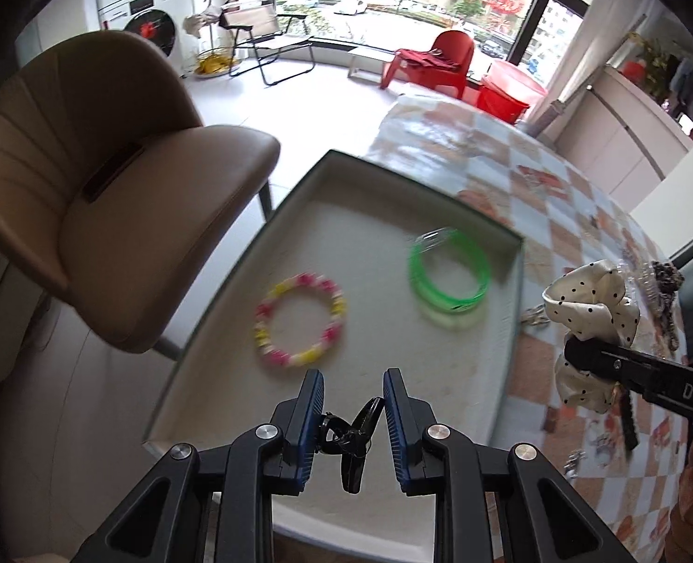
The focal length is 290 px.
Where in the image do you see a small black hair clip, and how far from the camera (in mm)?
(353, 439), 96 mm

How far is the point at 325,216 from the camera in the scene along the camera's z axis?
0.256 m

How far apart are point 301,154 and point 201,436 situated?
3.874 ft

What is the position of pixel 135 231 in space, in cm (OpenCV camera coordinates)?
(-34.3, -8.9, 37.0)

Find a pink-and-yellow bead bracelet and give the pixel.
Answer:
(300,327)

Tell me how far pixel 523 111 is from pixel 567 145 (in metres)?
0.359

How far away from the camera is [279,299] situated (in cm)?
21.3

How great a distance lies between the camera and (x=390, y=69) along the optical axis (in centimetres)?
140.7

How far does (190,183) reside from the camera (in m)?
0.425

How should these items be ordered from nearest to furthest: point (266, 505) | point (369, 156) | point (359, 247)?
1. point (266, 505)
2. point (359, 247)
3. point (369, 156)

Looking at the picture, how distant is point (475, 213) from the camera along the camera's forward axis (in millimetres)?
247

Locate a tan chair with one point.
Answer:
(95, 181)

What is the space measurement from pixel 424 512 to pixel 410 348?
0.424ft

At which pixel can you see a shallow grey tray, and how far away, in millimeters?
[202,339], 165 millimeters

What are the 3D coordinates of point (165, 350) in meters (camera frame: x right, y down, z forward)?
(-0.322, 0.115, 0.426)

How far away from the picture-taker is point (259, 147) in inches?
19.24

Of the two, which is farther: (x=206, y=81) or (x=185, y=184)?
(x=206, y=81)

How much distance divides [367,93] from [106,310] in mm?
1735

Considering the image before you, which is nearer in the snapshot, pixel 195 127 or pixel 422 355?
pixel 422 355

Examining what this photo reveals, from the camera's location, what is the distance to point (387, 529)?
14.3 centimetres

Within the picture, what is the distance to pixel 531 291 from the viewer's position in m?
0.255
